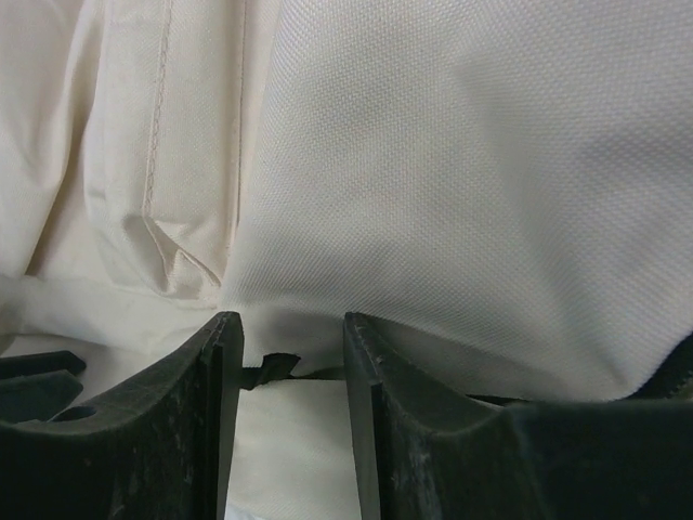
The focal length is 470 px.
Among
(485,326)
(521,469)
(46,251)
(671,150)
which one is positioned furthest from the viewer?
(46,251)

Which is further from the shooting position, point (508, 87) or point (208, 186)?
point (208, 186)

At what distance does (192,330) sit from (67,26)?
0.140 meters

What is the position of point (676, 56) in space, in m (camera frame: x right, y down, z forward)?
(0.049, -0.031, 0.075)

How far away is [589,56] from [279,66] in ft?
0.226

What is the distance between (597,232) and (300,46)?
7.7 cm

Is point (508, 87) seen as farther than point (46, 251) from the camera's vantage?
No

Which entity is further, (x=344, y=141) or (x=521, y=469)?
(x=344, y=141)

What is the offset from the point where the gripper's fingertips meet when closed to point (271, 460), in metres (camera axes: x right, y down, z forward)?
(-0.011, 0.055, 0.024)

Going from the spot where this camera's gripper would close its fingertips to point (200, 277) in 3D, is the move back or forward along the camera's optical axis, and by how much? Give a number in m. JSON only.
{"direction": "forward", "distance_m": 0.021}

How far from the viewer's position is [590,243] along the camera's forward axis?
89mm

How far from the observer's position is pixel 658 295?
85 mm

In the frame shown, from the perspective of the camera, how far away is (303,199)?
0.124m

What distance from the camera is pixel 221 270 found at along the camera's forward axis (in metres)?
0.163

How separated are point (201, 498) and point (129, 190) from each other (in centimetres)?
11.7

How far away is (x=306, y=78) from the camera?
0.374 feet

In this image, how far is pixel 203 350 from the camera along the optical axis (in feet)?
0.344

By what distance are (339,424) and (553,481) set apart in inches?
4.84

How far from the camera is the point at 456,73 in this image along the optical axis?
98mm

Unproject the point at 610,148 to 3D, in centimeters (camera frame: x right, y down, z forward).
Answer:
(4.4, -1.8, 8.1)

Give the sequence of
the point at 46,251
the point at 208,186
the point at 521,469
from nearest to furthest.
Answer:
the point at 521,469, the point at 208,186, the point at 46,251

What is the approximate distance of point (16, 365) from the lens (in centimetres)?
22.9

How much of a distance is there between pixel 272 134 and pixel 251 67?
0.035 metres

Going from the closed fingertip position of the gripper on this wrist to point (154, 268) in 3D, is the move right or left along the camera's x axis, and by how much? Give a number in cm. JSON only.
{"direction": "left", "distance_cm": 5.8}

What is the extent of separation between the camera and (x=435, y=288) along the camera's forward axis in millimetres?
111

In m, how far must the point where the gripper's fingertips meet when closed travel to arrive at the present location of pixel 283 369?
0.017

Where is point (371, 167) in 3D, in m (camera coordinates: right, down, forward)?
(0.006, -0.022, 0.113)
